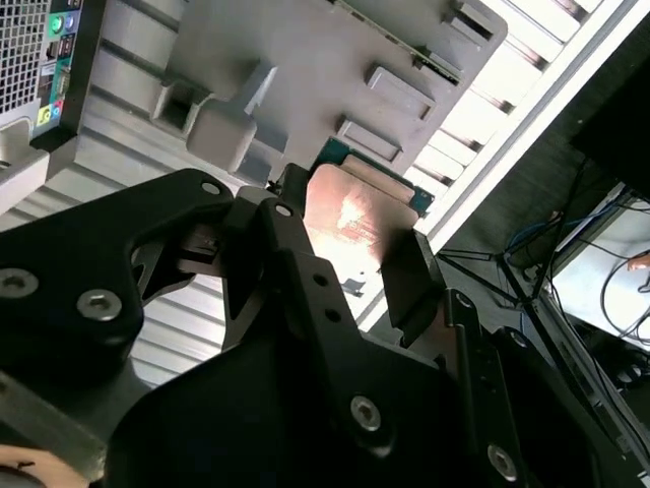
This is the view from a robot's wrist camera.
Distance from camera to pixel [464, 203]: does it exceed 2 feet? Return a boolean.

False

What depth does the camera see pixel [582, 159] at (feet)? Round it. Tell me briefly.

4 feet.

Distance of pixel [597, 295] from the lens (feet)? Round it. Tell me briefly.

4 feet or so.

How far is pixel [496, 240] from me, looking through this camera (feet)? Round it. Tell me briefly.

5 feet from the camera.

distance camera pixel [615, 355]
Answer in feet. Round it. Tell me briefly.

The camera is 5 feet from pixel [615, 355].

